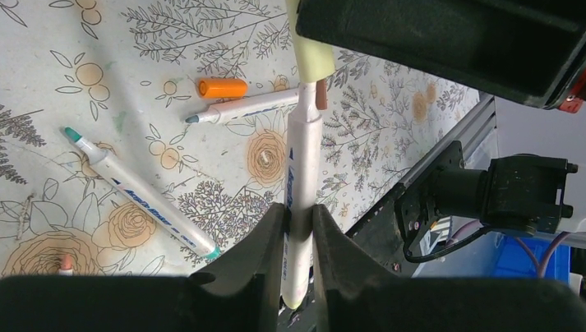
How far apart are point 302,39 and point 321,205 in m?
0.062

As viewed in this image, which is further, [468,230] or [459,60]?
[468,230]

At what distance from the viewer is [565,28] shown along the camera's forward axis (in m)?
0.097

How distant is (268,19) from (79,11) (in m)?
0.127

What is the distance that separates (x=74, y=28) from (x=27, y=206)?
0.088 meters

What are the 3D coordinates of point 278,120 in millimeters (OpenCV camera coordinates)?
(-11, -35, 274)

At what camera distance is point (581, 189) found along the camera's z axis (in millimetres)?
342

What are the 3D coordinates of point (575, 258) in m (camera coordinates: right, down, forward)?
(1.000, 0.327, 1.207)

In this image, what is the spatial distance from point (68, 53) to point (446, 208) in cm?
42.2

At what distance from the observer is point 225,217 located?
0.799 feet

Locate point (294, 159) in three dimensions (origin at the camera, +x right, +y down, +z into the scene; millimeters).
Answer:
(1, -2, 124)

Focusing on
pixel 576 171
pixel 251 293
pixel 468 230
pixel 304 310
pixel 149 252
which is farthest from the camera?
pixel 468 230

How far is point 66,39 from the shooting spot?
0.174 m

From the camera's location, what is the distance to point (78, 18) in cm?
17.7

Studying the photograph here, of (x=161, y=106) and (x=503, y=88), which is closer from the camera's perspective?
(x=503, y=88)

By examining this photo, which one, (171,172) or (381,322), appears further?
(171,172)

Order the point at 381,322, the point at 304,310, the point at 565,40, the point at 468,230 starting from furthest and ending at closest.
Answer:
the point at 468,230, the point at 304,310, the point at 565,40, the point at 381,322

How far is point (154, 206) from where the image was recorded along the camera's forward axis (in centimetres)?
19.8

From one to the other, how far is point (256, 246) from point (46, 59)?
5.80 inches

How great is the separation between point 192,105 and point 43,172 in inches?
3.43

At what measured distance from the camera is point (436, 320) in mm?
32

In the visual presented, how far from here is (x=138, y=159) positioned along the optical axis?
201mm

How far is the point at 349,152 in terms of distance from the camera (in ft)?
1.124
